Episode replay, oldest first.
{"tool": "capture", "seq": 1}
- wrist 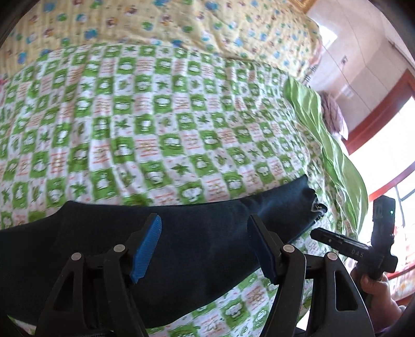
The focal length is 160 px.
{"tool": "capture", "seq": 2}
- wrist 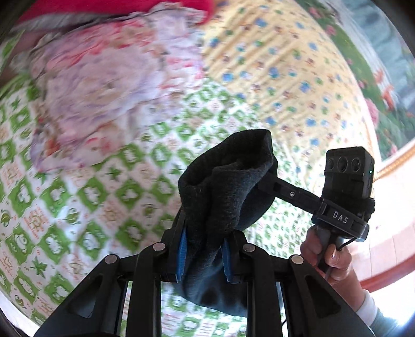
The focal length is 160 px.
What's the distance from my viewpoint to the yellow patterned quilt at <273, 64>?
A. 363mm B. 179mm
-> A. 363mm
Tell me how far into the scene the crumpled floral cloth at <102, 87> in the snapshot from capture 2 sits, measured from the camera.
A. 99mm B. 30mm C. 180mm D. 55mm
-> C. 180mm
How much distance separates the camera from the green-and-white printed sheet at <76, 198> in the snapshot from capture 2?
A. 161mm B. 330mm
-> A. 161mm
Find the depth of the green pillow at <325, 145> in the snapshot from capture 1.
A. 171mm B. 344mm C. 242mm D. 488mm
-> D. 488mm
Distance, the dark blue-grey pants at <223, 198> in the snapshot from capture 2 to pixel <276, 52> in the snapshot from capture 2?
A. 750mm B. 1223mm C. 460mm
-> C. 460mm
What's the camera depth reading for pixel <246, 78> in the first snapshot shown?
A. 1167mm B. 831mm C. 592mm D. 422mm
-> D. 422mm
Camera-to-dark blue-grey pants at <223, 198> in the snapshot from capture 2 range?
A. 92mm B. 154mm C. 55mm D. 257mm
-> A. 92mm
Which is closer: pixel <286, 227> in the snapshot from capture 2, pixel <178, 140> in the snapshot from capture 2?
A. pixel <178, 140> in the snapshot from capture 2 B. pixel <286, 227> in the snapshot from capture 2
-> A. pixel <178, 140> in the snapshot from capture 2
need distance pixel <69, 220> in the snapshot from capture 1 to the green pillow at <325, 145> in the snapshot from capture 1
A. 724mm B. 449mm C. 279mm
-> A. 724mm
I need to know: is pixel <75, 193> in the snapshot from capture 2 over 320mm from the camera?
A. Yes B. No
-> B. No
